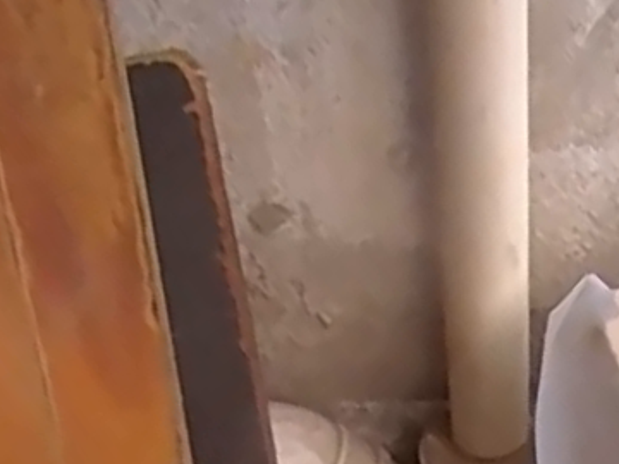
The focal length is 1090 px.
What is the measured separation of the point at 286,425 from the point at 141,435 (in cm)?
12.1

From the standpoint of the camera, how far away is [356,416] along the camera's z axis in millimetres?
731

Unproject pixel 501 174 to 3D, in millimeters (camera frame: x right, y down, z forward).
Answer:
(102, -30, 576)

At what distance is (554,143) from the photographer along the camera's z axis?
0.610 meters

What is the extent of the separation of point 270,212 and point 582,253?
189 millimetres

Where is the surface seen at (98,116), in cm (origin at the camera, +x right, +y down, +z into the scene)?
(-9.9, -5.4, 53.4)

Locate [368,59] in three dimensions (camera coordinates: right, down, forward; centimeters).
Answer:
(3.3, -9.2, 59.4)

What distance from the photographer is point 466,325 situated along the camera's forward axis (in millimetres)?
624

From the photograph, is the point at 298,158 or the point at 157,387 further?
the point at 298,158

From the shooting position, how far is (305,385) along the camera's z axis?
0.724m

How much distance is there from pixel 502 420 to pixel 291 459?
0.435 ft

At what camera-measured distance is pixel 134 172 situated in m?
0.560

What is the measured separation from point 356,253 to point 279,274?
0.164 feet

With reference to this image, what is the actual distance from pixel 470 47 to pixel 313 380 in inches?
10.89

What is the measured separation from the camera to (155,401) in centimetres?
57.5

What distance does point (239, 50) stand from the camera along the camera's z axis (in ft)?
1.946

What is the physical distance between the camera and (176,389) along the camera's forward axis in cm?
57.9

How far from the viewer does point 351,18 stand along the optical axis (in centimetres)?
57.9

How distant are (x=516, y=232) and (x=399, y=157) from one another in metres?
0.083

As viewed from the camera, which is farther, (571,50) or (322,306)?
(322,306)

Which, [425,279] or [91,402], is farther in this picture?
[425,279]
